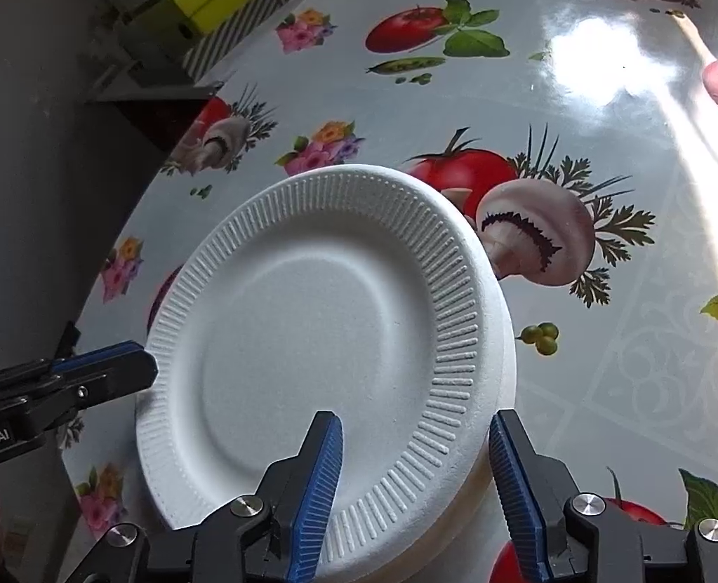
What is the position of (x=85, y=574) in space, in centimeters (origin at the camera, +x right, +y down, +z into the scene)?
(-5.4, 5.2, 5.6)

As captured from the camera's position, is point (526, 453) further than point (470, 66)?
No

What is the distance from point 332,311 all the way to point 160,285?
0.16 m

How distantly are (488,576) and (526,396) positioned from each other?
0.06m

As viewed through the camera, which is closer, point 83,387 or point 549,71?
point 83,387

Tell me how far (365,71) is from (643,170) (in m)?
0.20

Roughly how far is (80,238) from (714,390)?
1191 mm

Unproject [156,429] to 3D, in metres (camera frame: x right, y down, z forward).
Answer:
(-0.095, 0.062, 0.176)

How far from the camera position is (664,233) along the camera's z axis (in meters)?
0.14

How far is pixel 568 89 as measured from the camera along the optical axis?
0.625 ft

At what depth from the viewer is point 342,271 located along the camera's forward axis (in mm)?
175

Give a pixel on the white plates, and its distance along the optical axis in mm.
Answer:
[328,361], 160 mm

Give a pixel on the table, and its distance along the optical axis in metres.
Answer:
(553,45), 0.212 metres

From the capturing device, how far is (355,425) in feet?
0.46

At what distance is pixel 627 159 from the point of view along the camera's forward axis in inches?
6.22

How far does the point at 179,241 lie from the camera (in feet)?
0.91

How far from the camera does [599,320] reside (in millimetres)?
136

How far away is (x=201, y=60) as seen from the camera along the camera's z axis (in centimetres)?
41.9

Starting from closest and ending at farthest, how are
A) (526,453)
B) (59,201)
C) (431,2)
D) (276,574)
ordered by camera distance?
(276,574) → (526,453) → (431,2) → (59,201)
